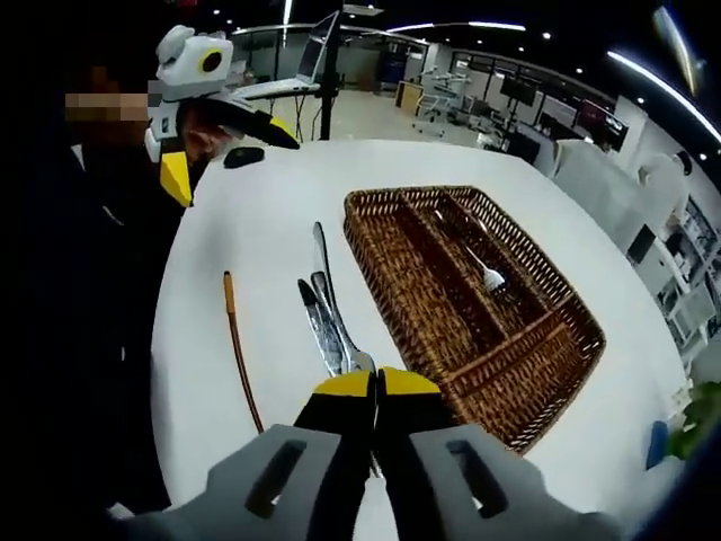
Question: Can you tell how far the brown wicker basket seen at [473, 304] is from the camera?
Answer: Looks like 0.234 m.

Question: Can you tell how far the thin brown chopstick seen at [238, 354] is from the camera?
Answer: Looks like 0.193 m.

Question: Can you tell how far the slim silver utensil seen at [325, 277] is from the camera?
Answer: Looks like 0.275 m.

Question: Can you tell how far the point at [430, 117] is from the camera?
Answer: Looks like 3.566 m.

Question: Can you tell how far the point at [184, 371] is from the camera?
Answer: Looks like 0.164 m.

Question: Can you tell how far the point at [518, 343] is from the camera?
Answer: Looks like 0.234 m.

